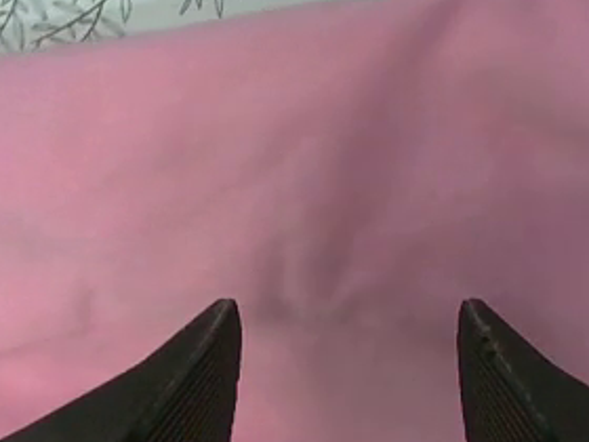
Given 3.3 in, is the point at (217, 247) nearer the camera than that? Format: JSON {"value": false}
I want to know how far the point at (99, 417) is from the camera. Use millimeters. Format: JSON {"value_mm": 93}
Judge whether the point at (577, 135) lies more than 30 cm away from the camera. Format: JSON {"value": false}
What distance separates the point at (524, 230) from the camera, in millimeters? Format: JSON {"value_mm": 162}
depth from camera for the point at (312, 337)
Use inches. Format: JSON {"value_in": 7.3}
